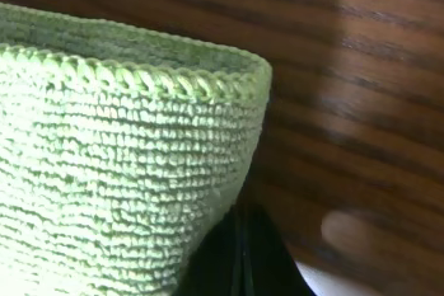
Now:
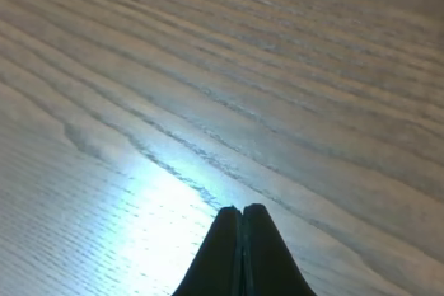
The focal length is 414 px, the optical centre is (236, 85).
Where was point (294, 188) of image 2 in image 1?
out of view
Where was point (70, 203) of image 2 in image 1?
out of view
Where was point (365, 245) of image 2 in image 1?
out of view
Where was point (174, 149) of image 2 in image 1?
out of view
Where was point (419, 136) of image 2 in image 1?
out of view
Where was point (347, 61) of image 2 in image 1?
out of view
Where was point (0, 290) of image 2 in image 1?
out of view
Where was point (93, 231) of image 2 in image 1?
out of view
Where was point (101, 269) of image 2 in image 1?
out of view
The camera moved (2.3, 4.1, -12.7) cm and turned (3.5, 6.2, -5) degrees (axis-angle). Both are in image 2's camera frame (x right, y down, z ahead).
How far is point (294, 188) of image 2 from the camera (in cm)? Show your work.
Match in image 1: out of view, so can't triangulate
Depth ~ 20.6 cm
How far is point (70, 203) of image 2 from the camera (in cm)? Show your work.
Match in image 1: out of view, so can't triangulate
Depth ~ 24.4 cm
